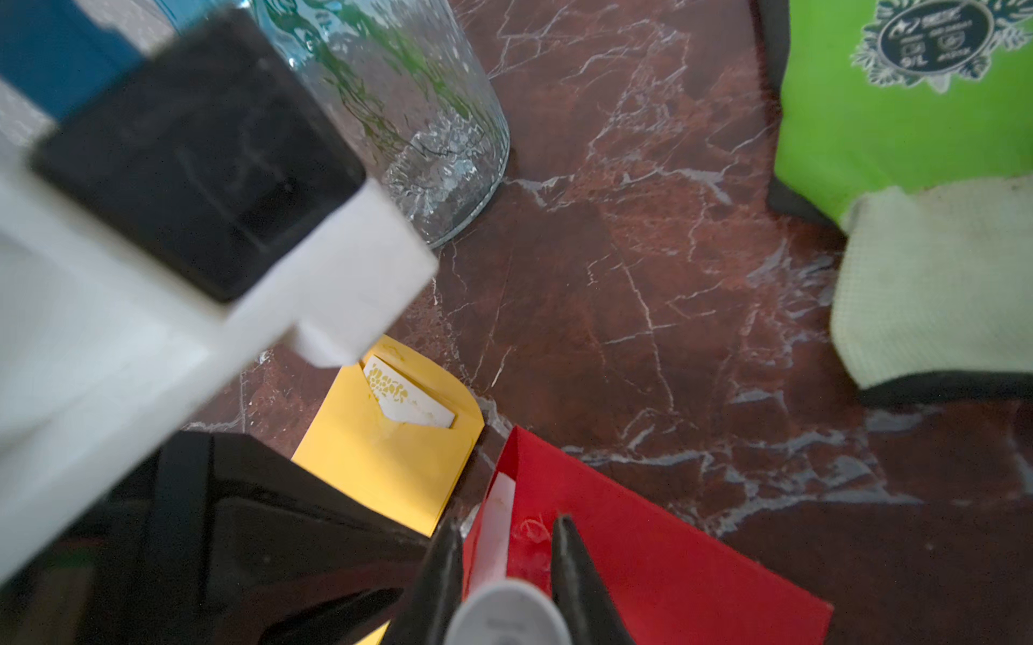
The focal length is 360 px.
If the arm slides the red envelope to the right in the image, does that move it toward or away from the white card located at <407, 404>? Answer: away from
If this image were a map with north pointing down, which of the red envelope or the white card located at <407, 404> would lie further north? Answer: the red envelope
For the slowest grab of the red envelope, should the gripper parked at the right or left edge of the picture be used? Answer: left
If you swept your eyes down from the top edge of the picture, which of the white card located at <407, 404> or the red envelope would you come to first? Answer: the white card
